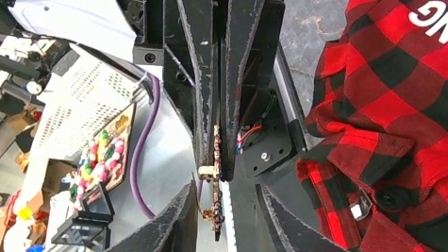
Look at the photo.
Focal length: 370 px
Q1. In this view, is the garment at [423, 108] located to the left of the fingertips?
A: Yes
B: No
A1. B: No

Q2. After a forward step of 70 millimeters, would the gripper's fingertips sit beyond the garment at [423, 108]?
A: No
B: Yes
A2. A: No

